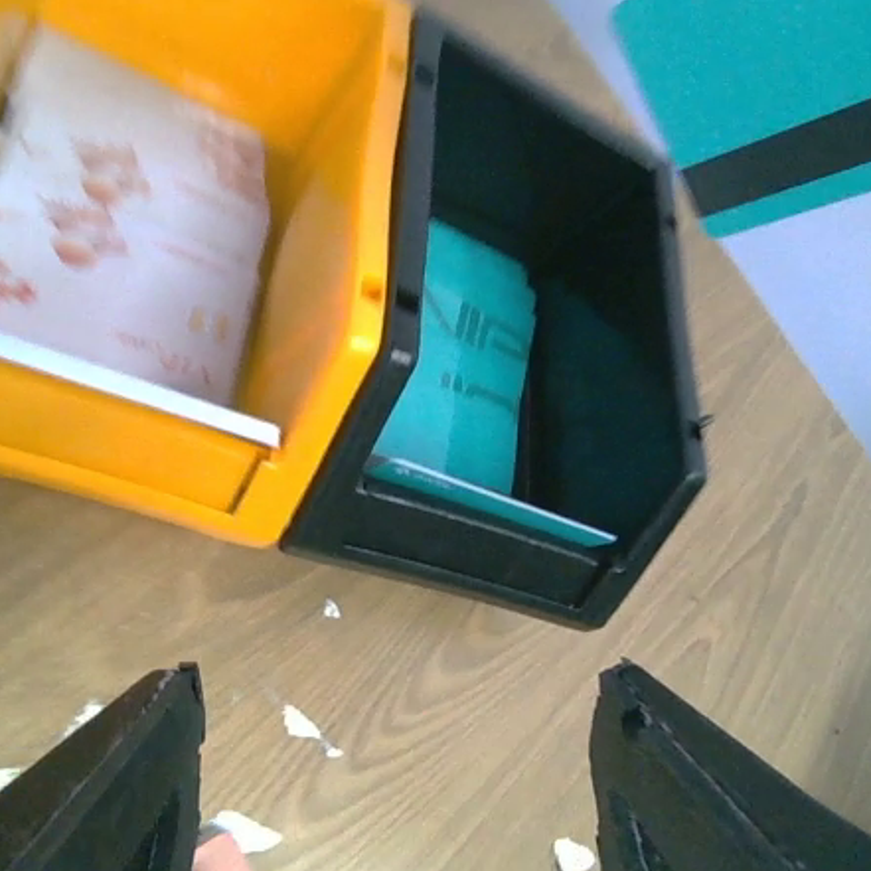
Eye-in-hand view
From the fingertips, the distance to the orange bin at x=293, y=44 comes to 24.2 centimeters.
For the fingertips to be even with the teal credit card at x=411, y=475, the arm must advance 12.1 centimeters.
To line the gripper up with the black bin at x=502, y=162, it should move 4.4 centimeters right and 3.9 centimeters up.
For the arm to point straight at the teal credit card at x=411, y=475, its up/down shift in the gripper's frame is 3.1 centimeters down.
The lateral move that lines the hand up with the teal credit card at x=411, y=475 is 0.6 centimeters right.
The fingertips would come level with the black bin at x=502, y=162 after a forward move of 25.1 centimeters.
